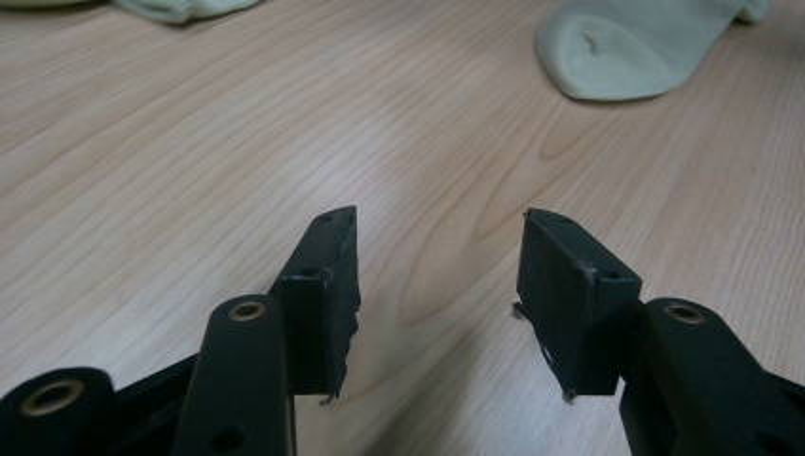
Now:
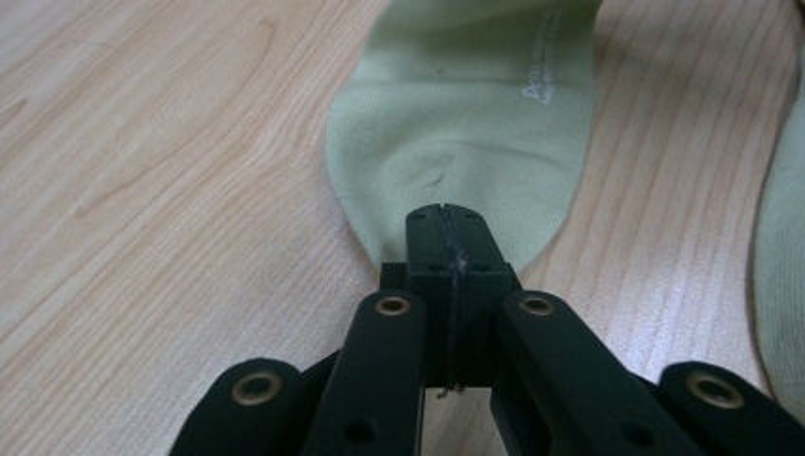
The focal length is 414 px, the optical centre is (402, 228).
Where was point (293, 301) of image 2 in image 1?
out of view
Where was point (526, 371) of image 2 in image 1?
on the gripper
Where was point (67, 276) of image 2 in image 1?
out of view
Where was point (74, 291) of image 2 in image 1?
out of view
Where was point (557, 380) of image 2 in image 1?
on the gripper
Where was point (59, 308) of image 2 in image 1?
out of view
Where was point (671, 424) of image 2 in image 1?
on the gripper
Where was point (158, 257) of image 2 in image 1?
out of view
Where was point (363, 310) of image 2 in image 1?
on the gripper
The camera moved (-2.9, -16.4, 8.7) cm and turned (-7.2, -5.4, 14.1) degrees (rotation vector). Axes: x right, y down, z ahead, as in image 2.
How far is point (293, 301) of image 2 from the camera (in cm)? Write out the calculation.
In image 1: out of view, so can't triangulate
Estimated depth ~ 11.2 cm
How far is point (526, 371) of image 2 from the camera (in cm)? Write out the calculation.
In image 1: it moves with the camera, so can't triangulate
Estimated depth ~ 6.0 cm
